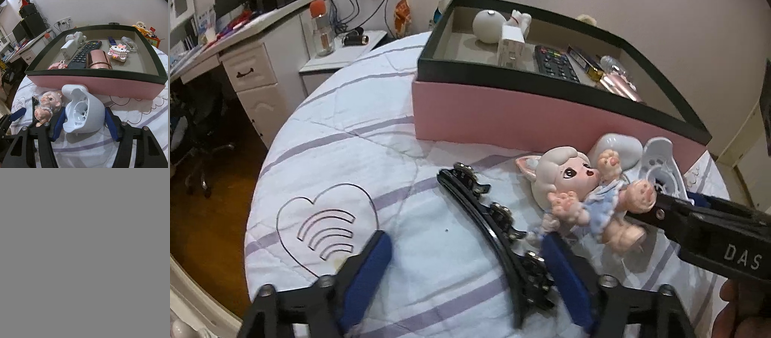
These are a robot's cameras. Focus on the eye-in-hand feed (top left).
Tell me: pixel <49, 38> or the pink box at <99, 85>, which is nearer the camera?
Answer: Of pixel <49, 38> and the pink box at <99, 85>, the one in front from the camera's view is the pink box at <99, 85>.
How far does the camera sit from pixel <133, 39>? Roughly is fine.
Answer: Pixel <133, 39> lies at roughly 8 inches from the camera.
Camera-to-pixel <131, 70> range? Roughly is fine.
Answer: The distance between the lens and pixel <131, 70> is 6 inches.
Next: pixel <130, 106> or pixel <111, 71>, which is closer to the camera?
Answer: Of pixel <130, 106> and pixel <111, 71>, the one in front from the camera's view is pixel <111, 71>.
depth of pixel <148, 109>
Roughly is fine.
Answer: From the viewpoint of this photo, pixel <148, 109> is 4 inches away.
Looking at this photo, what's the depth of pixel <58, 103>? Roughly is fine.
Answer: The camera is separated from pixel <58, 103> by 5 inches.
Measure pixel <131, 70> to the pink box at <99, 85>, straight line. Roughly is fine.
Answer: Pixel <131, 70> and the pink box at <99, 85> sit about 4 inches from each other.
